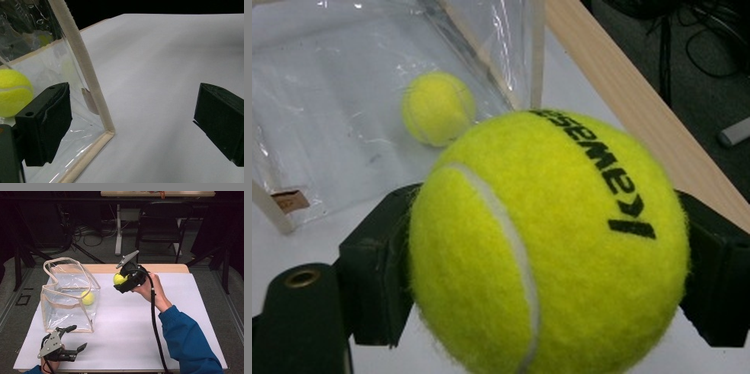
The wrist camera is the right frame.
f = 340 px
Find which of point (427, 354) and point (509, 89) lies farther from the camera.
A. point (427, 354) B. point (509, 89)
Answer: B. point (509, 89)
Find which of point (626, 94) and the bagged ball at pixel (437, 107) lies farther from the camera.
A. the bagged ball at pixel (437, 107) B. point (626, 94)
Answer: B. point (626, 94)
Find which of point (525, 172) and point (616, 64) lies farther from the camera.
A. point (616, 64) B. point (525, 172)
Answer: A. point (616, 64)
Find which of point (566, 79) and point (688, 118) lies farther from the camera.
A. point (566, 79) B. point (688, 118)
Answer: B. point (688, 118)
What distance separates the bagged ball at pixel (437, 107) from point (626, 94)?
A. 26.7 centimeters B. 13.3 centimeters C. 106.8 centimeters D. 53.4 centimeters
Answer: A. 26.7 centimeters
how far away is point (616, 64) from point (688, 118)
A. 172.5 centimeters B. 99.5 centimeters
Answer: B. 99.5 centimeters
